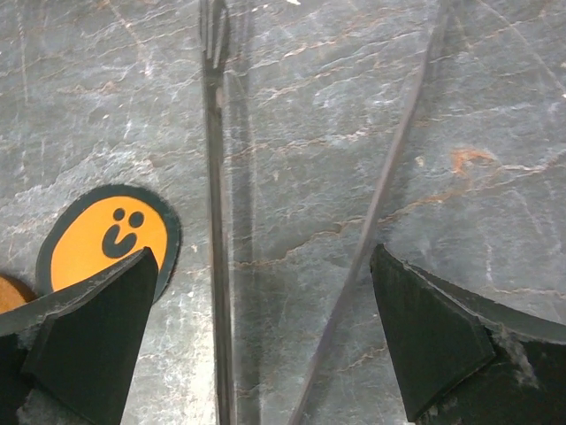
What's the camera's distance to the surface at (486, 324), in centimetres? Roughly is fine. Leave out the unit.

8

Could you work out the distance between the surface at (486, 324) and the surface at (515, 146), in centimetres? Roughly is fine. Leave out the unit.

14

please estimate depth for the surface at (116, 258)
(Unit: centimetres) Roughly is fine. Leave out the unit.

21

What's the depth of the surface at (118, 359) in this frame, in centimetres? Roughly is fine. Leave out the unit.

11

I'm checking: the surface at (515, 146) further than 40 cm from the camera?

No

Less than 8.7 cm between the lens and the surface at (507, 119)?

No

